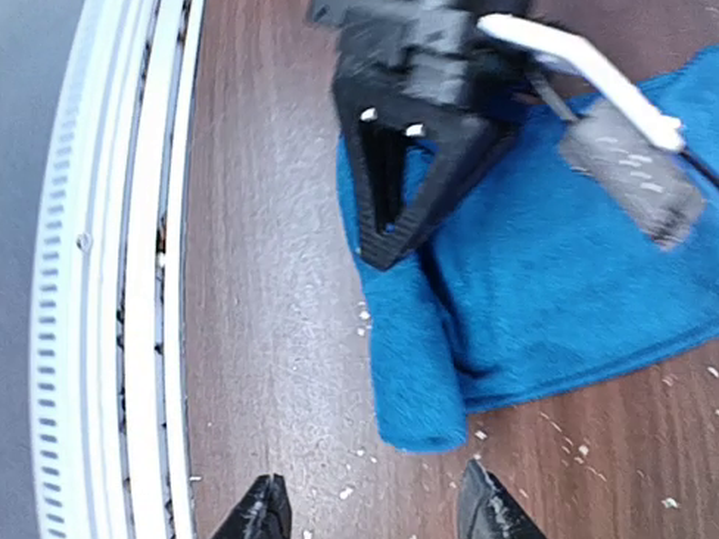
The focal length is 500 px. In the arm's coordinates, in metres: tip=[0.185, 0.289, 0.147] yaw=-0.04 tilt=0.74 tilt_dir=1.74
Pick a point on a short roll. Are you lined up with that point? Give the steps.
Short roll: pixel (416, 374)
Where the gripper would land if lowered vertically: (421, 443)
Offset right in the picture ≈ -0.001 m
Offset up in the picture ≈ 0.027 m
Picture right, in the arm's axes = (cos(yaw), sin(yaw)) = (cos(-0.04), sin(-0.04)) = (0.999, -0.040)
Picture up, in the arm's axes = (-sin(yaw), cos(yaw)) = (0.040, 0.999)
Move = offset right × picture right + offset up × picture up = -0.001 × (0.999, -0.040) + 0.027 × (0.040, 0.999) = (0.000, 0.027) m
Goal = tip + move = (0.185, 0.289) + (0.000, 0.027) = (0.185, 0.316) m
Distance to move = √(0.000² + 0.027²) = 0.027 m
Lined up (within 0.02 m)? 0.027 ≥ 0.02, so no
